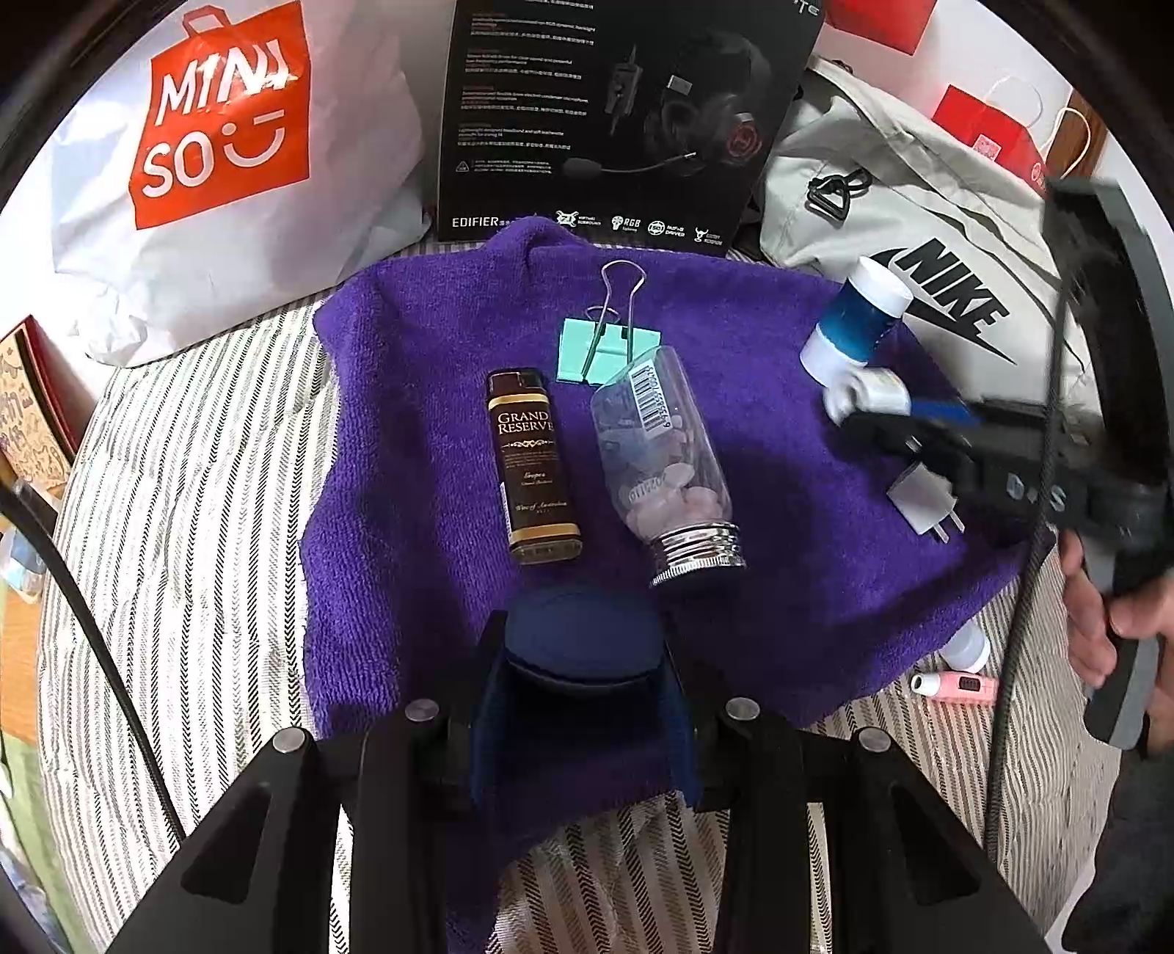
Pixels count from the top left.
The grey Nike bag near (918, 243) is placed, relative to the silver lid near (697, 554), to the right in this shot.
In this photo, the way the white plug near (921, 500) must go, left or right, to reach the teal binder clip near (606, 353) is left.
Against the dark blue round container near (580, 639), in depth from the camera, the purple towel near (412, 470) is farther.
